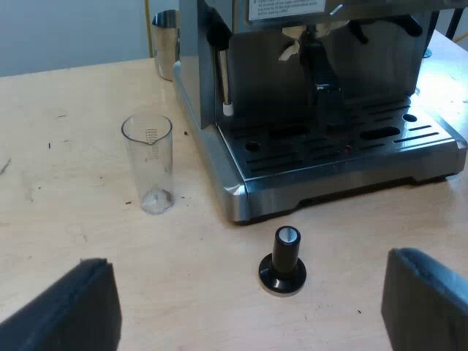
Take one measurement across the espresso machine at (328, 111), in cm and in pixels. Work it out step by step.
True size ~ 32.7 cm
Opposite edges: (184, 111), (427, 111)
Size in the image = 427 - 184 = 243 px
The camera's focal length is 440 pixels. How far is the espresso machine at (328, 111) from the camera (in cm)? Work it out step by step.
Depth = focal length * true size / size in the image = 440 * 32.7 / 243 = 59.2 cm
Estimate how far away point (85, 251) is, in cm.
48.1
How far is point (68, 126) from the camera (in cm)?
63.9
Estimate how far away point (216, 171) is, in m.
0.511
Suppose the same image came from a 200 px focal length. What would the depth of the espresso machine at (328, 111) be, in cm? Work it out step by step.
Depth = focal length * true size / size in the image = 200 * 32.7 / 243 = 26.9 cm
